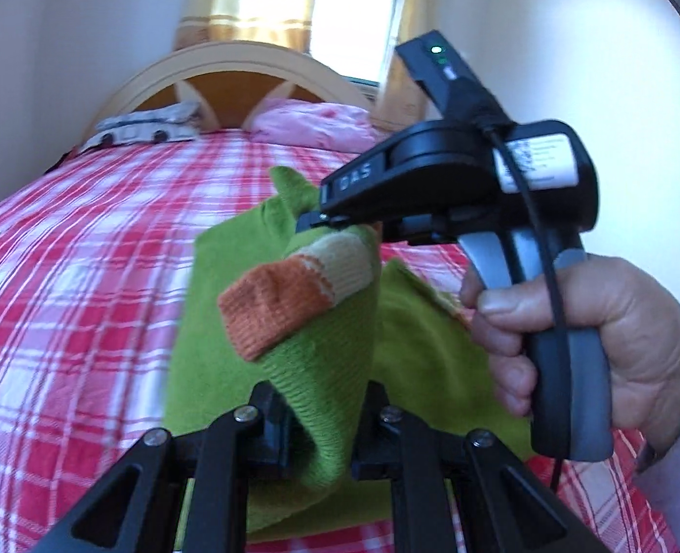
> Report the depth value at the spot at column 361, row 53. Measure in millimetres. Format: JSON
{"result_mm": 1427}
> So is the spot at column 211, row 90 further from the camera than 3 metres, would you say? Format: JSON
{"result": false}
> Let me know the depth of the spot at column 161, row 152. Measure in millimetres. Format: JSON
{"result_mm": 861}
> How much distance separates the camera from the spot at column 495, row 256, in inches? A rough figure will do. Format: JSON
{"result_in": 4}
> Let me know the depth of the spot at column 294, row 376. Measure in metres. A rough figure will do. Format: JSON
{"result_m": 0.08}
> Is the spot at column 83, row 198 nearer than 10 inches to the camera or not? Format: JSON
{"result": false}
